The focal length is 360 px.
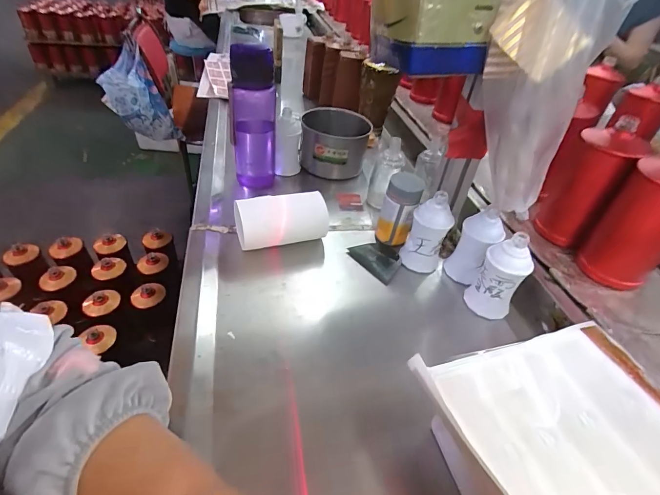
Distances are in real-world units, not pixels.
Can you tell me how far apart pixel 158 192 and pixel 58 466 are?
1.321 metres

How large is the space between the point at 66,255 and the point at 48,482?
3.381 ft

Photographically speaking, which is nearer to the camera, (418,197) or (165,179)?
(418,197)

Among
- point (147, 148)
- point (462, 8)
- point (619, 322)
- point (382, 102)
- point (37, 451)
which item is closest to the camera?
point (37, 451)

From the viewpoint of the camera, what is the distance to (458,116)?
0.517m

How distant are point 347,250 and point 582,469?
36.2cm

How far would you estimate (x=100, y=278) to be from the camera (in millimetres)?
1018

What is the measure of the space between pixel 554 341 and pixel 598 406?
66mm

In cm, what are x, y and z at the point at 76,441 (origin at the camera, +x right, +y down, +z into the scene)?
(-16.6, 12.7, 23.9)

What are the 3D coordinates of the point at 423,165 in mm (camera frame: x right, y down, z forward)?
(167, -145, 647)

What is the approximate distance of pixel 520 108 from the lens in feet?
1.230

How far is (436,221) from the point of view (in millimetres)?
505

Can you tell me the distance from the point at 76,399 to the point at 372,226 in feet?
1.504

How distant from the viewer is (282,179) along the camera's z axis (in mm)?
702

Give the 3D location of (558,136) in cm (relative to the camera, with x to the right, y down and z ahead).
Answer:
(23.3, -11.3, 37.1)

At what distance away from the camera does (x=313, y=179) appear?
0.719 meters

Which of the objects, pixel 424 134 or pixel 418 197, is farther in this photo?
pixel 424 134

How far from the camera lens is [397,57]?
0.394 meters

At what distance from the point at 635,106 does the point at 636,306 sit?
46.3 centimetres

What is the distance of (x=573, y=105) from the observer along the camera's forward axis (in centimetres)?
35.8

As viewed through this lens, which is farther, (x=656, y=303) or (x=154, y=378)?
(x=656, y=303)

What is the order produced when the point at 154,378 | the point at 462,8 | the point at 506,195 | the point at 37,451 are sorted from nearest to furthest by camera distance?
the point at 37,451 → the point at 154,378 → the point at 462,8 → the point at 506,195

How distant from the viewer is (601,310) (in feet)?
1.572
